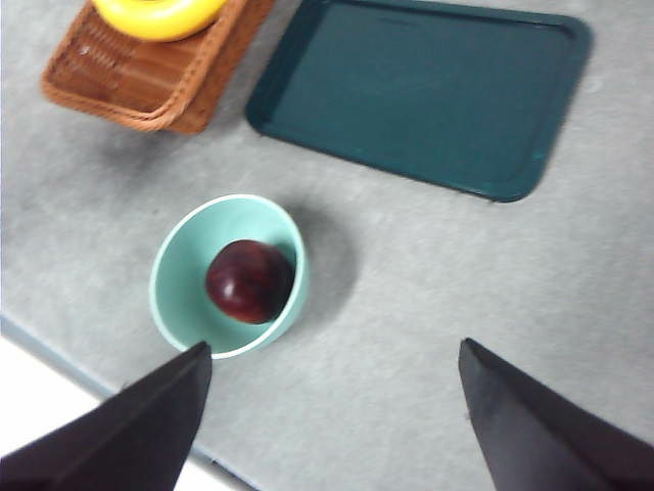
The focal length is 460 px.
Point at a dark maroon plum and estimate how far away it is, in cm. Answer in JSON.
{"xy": [248, 281], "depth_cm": 31.0}
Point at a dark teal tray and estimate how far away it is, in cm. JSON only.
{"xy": [444, 94], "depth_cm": 37.8}
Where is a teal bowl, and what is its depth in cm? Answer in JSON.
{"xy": [187, 317], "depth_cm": 32.6}
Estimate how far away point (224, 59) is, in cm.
43.4
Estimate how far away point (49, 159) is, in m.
0.51
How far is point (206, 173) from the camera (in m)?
0.43
